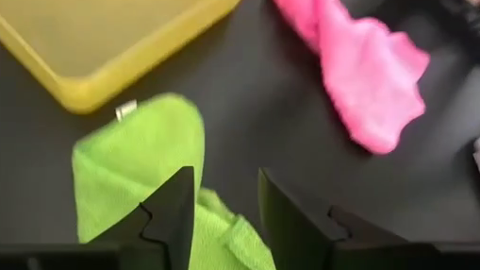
In the left-right direction, how far is the green towel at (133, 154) from the fingers?
left: 2.6in
